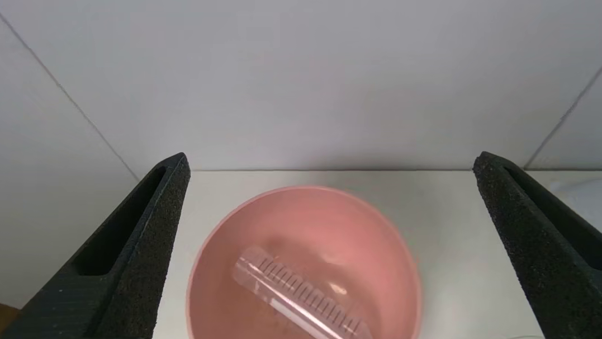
the spot at pixel 465,302 camera depth ... 289 millimetres.
the spot at pixel 89,270 camera depth ... 74 millimetres.
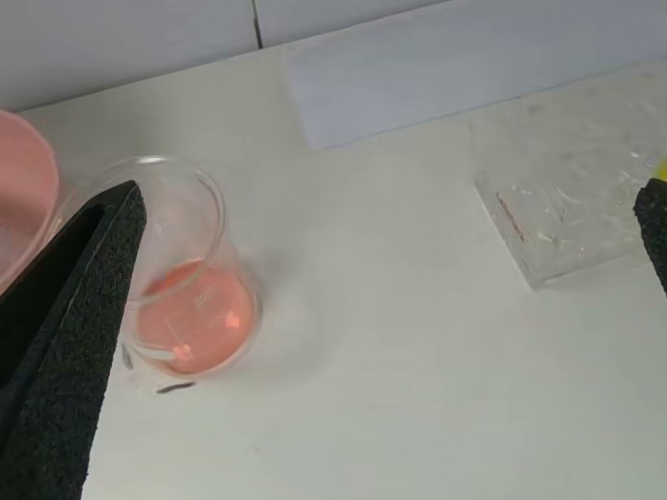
the spot at pixel 87,356 camera depth ... 90 millimetres.
the spot at pixel 570,277 camera depth ... 378 millimetres.
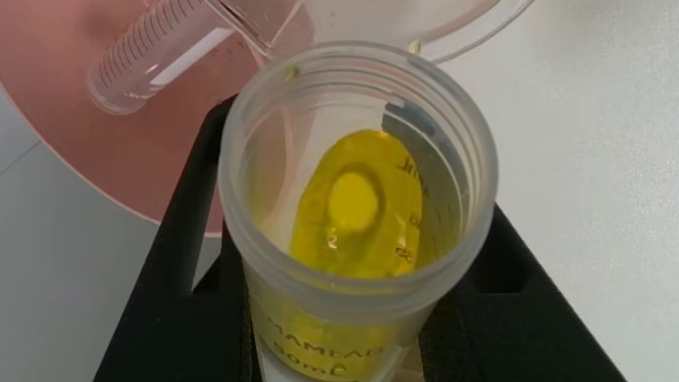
the pink bowl located at 63,113 camera depth ... 253 millimetres.
the spot at pixel 634,322 camera depth ... 285 millimetres.
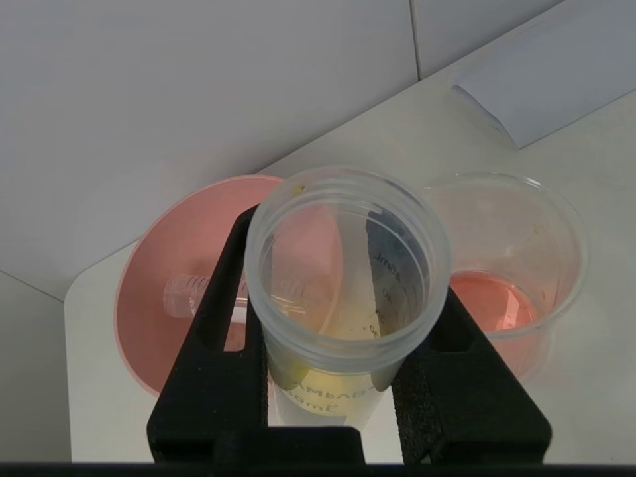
the spot at pixel 23,140 camera depth ... 274 millimetres.
the spot at pixel 228,92 camera depth ... 322 millimetres.
